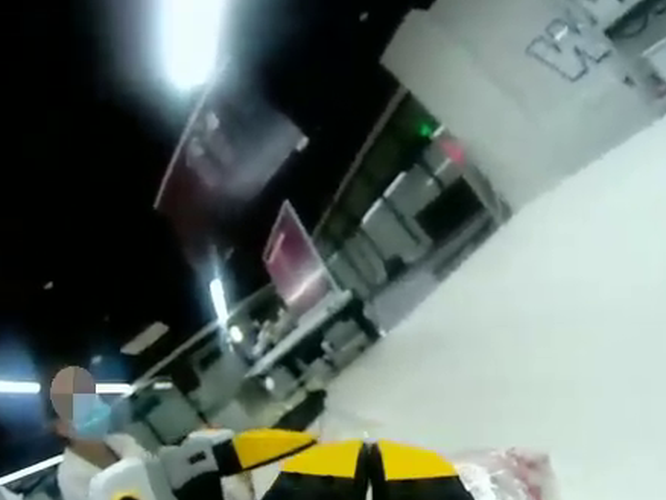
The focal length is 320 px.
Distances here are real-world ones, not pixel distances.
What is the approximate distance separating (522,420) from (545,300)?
0.590 feet

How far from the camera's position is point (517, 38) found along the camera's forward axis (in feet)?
6.42

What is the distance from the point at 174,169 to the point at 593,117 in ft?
9.23

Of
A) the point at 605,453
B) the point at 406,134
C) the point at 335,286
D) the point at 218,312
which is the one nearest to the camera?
the point at 605,453

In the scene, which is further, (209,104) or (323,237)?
(323,237)

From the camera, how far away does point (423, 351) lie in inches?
17.22

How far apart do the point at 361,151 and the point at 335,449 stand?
4751 millimetres

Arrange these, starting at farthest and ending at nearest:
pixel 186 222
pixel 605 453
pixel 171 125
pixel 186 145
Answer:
1. pixel 171 125
2. pixel 186 222
3. pixel 186 145
4. pixel 605 453

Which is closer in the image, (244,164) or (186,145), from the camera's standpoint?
(244,164)

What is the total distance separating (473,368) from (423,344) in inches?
7.81

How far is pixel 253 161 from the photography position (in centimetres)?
72.3

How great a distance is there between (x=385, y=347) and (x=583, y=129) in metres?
2.60

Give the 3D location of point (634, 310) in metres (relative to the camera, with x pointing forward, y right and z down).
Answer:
(0.150, 0.213, 0.034)

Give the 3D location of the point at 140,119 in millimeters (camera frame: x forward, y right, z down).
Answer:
(2019, -1490, -1055)

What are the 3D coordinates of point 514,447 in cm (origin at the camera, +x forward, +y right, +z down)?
(13.9, 10.5, 11.3)

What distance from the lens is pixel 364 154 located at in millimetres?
4468

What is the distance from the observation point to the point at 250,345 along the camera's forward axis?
483.3 centimetres

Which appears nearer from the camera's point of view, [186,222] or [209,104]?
[209,104]

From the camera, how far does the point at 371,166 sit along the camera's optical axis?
175.10 inches

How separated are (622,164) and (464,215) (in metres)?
2.58

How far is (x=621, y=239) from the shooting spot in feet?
0.83

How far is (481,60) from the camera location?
231.4 centimetres

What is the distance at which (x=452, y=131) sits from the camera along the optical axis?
2716 millimetres
